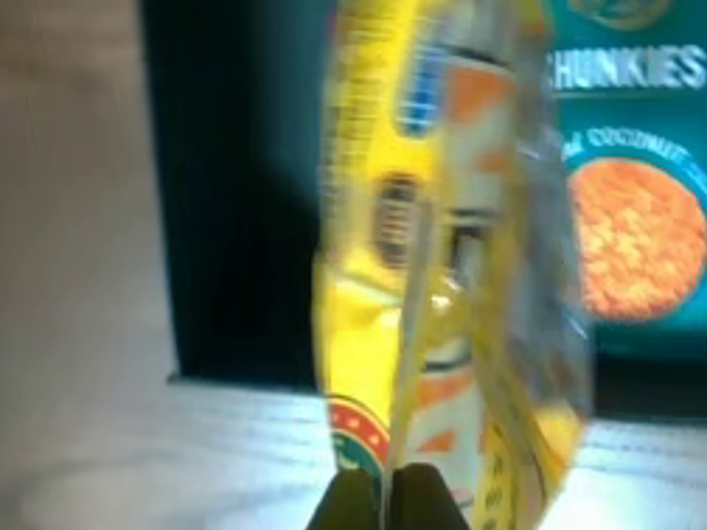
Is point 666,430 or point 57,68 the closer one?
point 666,430

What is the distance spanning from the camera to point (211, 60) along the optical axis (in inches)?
13.36

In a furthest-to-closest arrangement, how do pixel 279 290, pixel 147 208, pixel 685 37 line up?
pixel 147 208
pixel 279 290
pixel 685 37

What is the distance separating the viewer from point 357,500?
87 millimetres

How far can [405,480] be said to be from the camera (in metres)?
0.089

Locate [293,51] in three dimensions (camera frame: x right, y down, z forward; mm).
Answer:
(-24, -86, 363)

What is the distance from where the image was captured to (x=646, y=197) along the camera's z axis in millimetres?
292

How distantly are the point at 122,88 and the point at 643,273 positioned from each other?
0.234 metres

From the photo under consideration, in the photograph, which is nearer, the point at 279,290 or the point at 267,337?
the point at 267,337

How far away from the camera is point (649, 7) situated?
27.4 cm

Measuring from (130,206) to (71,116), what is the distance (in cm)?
4.8

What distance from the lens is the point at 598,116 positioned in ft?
0.945

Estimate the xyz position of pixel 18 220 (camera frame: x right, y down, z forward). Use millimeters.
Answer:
(-160, -22, 437)

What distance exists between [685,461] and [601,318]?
0.093 metres

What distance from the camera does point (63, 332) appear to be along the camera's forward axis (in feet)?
1.470

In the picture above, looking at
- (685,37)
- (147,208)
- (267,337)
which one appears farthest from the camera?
(147,208)

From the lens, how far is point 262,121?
1.224 feet

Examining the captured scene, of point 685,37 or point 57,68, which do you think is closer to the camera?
point 685,37

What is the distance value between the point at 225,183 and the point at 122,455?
6.85 inches

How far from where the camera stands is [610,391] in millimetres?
301

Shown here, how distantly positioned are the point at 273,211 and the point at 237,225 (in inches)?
0.89

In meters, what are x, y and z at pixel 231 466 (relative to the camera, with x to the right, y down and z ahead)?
(-0.057, 0.095, 0.439)
